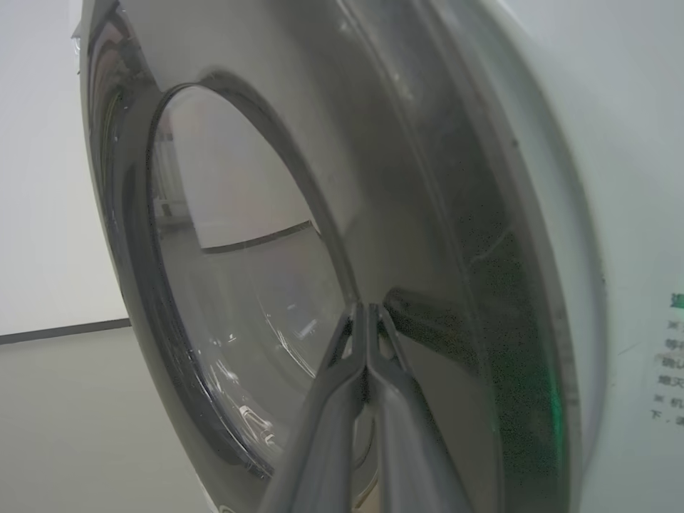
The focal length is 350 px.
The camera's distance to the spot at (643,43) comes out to 0.069 meters.
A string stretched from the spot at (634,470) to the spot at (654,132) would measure 0.090 meters.
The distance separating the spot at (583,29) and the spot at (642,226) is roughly 0.047 meters.
